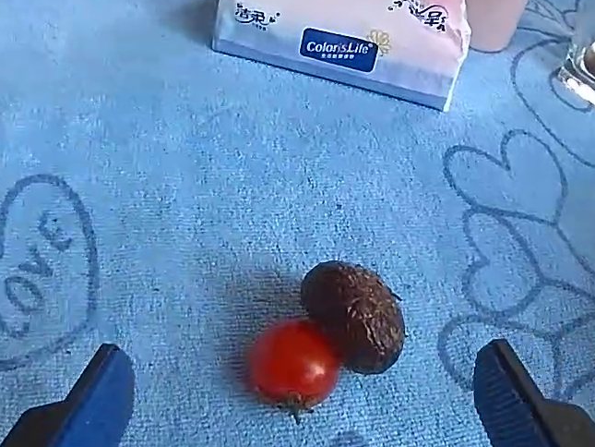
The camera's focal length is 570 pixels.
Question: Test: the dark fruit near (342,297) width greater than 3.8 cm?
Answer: no

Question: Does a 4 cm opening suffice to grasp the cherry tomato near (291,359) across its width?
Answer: yes

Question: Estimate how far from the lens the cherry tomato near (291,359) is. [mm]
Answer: ~158 mm

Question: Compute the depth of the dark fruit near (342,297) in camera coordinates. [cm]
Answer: ~16.1 cm

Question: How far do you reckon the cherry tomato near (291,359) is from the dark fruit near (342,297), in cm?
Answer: ~2.3 cm

